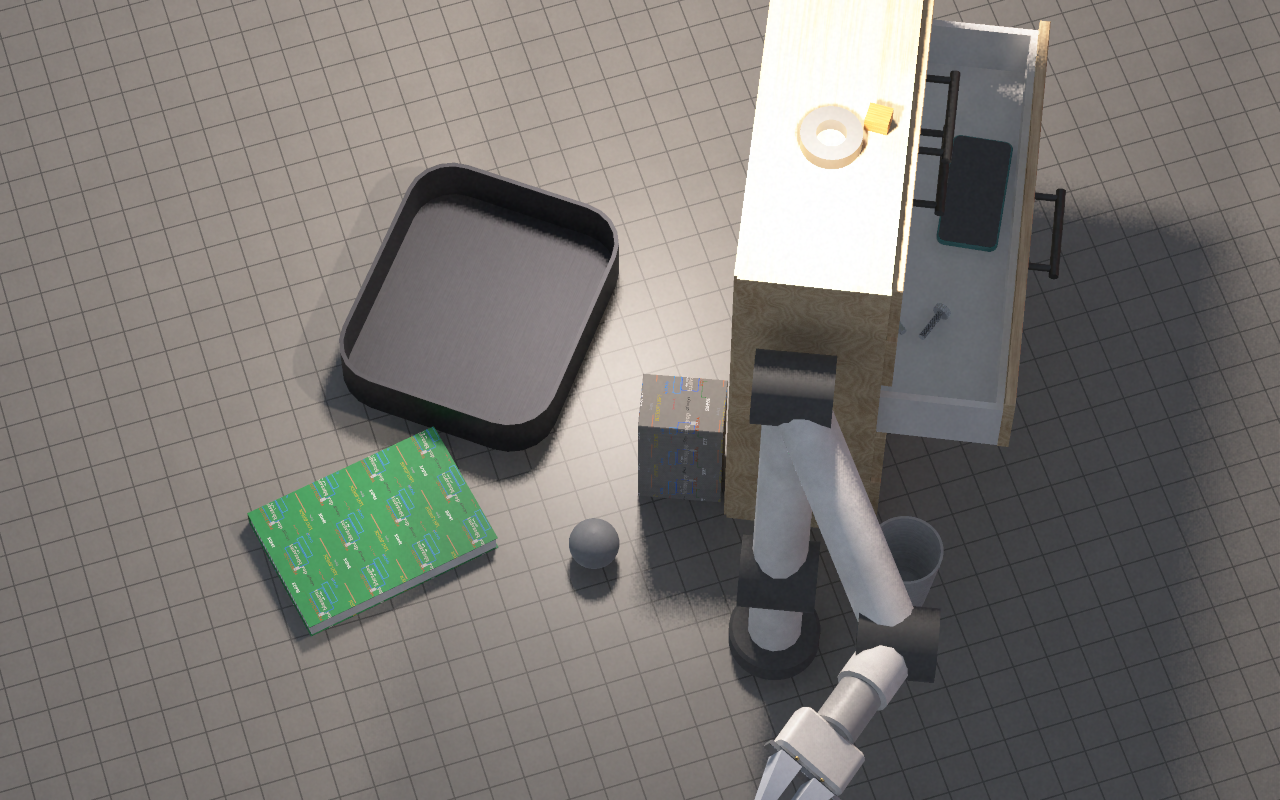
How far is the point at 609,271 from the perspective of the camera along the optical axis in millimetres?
4635

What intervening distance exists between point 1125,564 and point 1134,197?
0.480 meters

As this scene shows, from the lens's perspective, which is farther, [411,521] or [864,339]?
[411,521]

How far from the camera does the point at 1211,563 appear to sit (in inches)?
178.50

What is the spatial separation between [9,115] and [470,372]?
0.656 metres

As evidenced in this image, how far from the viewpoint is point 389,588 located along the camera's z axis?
4.492 metres

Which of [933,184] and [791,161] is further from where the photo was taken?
[933,184]

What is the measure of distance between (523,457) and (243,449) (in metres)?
0.319

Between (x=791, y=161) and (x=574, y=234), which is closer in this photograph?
(x=791, y=161)

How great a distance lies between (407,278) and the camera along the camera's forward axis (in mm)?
4702

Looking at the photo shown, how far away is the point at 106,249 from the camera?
4723 mm

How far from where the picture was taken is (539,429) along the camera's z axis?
4578mm

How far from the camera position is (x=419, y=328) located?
4671 mm

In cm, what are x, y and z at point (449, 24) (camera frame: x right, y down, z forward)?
(-22.9, -45.2, 487.0)

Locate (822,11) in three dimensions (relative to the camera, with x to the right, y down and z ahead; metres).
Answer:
(0.191, -0.406, 4.232)

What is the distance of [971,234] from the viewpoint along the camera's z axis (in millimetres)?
4464

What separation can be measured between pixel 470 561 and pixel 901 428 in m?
0.529
